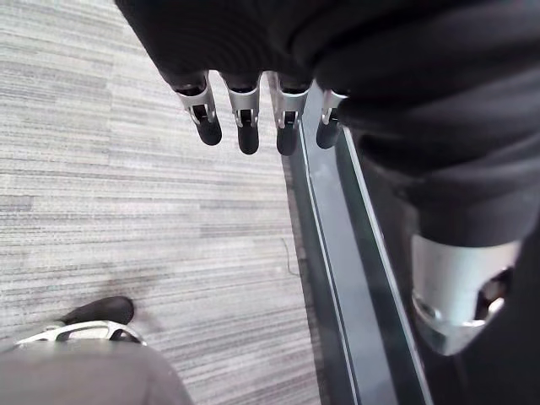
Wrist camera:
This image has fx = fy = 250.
Seen from the camera, the spot at pixel (487, 129) lies at a depth of 5.2 cm.
Depth comparison of the spot at pixel (218, 288) and the spot at pixel (289, 38): the farther is the spot at pixel (218, 288).
The range from the camera to the spot at pixel (70, 160) is 56.2 cm.
The distance from the camera to the spot at pixel (341, 215) is 67.2 cm.
The distance from the camera to the spot at pixel (164, 200) comes out to 62.3 cm.
The camera sees the spot at pixel (25, 139) at a depth of 53.7 cm.
